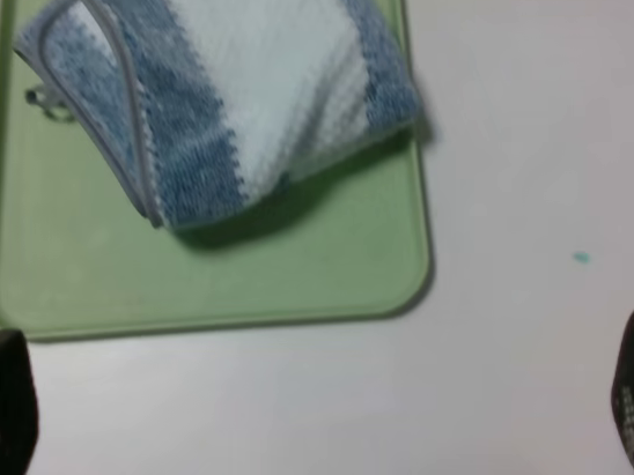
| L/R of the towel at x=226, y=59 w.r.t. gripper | left |
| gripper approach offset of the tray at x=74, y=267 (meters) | 0.281 |
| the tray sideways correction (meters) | 0.137 left |
